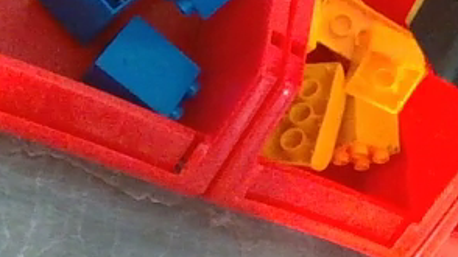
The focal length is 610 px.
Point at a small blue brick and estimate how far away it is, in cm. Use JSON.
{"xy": [140, 69], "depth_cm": 26.3}
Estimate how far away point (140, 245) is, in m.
0.270
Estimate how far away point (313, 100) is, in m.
0.321
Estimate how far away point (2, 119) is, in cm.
22.3
